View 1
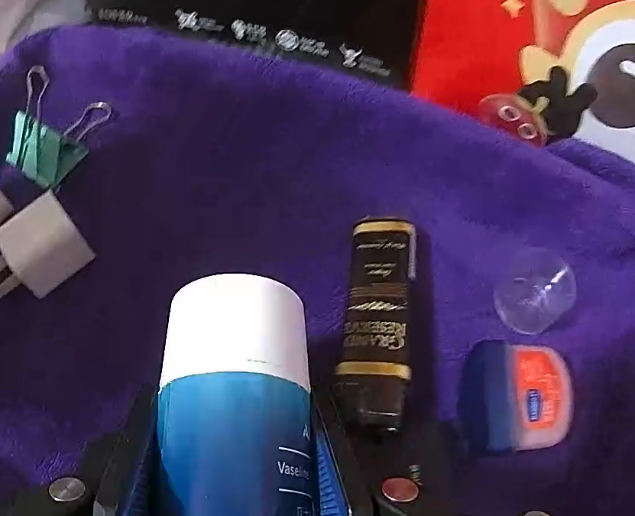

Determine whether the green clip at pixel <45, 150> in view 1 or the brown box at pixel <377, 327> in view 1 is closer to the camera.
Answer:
brown box
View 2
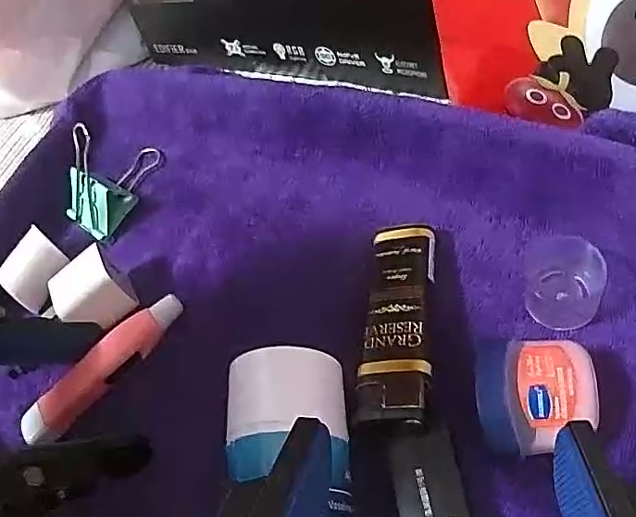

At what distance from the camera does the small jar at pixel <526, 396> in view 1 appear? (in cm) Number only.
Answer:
12.8
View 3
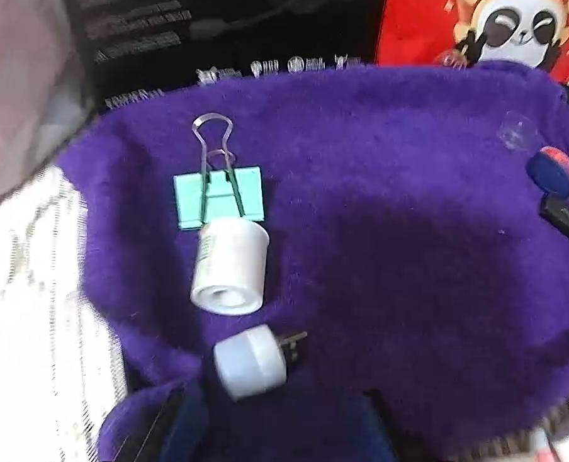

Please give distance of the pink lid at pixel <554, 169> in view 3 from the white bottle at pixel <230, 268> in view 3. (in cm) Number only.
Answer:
21.9
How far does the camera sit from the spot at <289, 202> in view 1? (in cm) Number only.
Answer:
18.5
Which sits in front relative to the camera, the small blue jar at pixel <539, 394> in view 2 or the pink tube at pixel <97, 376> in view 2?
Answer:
small blue jar
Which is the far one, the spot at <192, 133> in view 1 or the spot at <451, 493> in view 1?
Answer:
spot at <192, 133> in view 1
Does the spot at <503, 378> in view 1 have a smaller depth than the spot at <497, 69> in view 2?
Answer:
yes
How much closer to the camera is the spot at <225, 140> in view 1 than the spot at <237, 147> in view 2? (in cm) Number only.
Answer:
6.3
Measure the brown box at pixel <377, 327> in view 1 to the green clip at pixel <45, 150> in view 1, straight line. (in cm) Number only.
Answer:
16.1
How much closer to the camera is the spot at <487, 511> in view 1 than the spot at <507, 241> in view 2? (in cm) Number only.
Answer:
7.0
